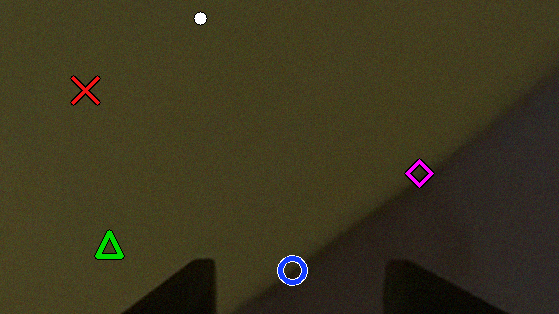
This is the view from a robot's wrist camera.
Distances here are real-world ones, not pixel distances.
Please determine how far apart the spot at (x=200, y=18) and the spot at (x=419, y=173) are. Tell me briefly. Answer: Best guess: 0.071 m.
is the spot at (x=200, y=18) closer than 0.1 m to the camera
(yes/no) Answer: no
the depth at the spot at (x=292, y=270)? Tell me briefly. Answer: I'd say 0.161 m.
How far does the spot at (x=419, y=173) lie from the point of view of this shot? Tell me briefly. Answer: About 0.157 m from the camera.
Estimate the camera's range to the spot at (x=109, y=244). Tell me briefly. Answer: I'd say 0.169 m.
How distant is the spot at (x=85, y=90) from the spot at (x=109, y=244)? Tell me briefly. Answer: Looks like 0.044 m.
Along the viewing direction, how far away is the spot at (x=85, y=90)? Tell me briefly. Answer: It's roughly 0.170 m from the lens.
